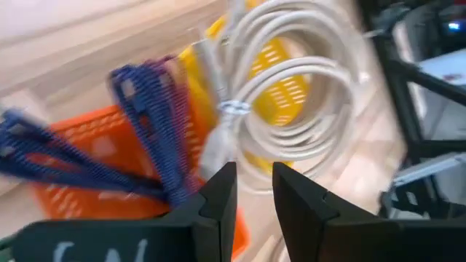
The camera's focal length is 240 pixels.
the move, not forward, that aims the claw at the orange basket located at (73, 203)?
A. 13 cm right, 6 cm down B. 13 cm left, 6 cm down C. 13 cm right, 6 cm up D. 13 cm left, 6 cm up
B
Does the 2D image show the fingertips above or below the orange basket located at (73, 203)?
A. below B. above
B
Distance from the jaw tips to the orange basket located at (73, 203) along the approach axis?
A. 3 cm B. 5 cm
B
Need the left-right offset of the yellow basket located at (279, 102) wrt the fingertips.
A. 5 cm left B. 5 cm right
B
